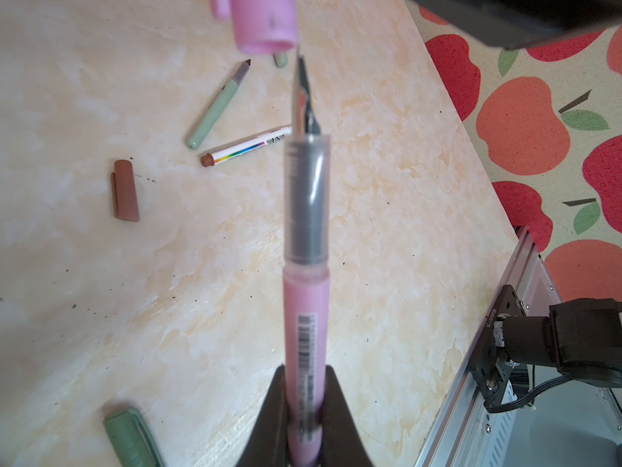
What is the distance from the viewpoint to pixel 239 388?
0.200m

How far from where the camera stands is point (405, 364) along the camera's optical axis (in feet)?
0.995

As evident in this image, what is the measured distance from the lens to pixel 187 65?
0.235m

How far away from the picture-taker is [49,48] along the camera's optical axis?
0.586 feet

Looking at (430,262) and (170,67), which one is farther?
(430,262)

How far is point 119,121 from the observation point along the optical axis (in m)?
0.194

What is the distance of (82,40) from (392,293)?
14.29 inches

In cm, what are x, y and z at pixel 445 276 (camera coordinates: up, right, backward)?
(-5.8, 19.5, -38.8)

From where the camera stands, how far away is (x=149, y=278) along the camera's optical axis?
0.183m

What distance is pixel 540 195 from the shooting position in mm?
570

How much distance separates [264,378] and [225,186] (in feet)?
0.507

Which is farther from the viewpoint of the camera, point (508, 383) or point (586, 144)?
point (586, 144)

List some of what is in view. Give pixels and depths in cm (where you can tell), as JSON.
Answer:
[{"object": "blurred pink cap", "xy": [262, 24], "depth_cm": 4.8}, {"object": "pink pen", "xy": [305, 308]}, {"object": "dark green cap", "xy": [132, 438], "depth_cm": 15.2}]

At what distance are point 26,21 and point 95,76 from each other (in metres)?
0.048

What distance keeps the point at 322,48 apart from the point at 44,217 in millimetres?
348

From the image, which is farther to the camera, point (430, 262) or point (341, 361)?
point (430, 262)

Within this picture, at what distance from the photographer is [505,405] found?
360 mm

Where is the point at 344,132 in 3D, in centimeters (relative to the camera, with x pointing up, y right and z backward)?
(12.2, 4.2, -33.6)
